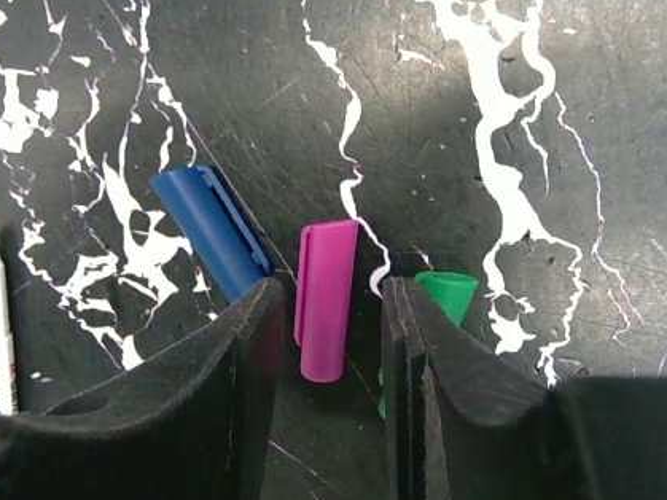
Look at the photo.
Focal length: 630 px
A list of the two items meant to run from right to left was accidentally written left to right. Which item heads that mistaken list, the green cap @ 451,289 or the blue cap @ 193,193? the blue cap
If this image loads line by line from the bottom up, which of the blue cap @ 193,193 or the green cap @ 451,289 appears on screen first? the green cap
If you kept only the pixel columns with index below width / 2, would the green cap @ 451,289 still be visible? no
If the gripper drifted off the blue cap @ 193,193 and ended up over the purple cap @ 327,244, which way did it drift, left or right? right
